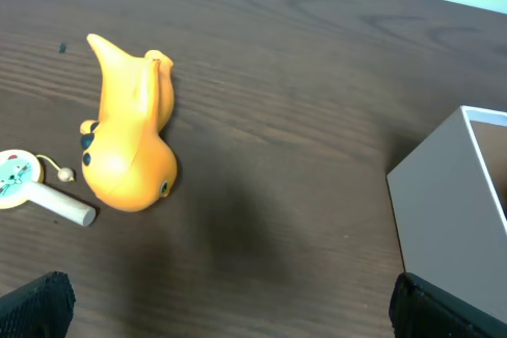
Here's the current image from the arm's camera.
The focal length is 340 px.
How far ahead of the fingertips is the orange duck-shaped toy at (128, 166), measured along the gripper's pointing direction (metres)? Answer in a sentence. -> Along the tool axis, the orange duck-shaped toy at (128, 166) sits beyond the tool tip by 0.131 m.
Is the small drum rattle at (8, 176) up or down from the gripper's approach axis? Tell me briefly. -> Move the gripper down.
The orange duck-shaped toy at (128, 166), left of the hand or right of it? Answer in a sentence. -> In the photo, the orange duck-shaped toy at (128, 166) is found to the left of the gripper.
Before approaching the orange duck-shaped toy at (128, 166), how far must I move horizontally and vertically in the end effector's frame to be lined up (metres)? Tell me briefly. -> You'd move 0.065 m to the left and 0.024 m down.
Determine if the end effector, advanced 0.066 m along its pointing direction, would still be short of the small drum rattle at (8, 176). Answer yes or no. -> Yes.
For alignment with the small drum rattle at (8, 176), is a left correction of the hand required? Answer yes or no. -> Yes.
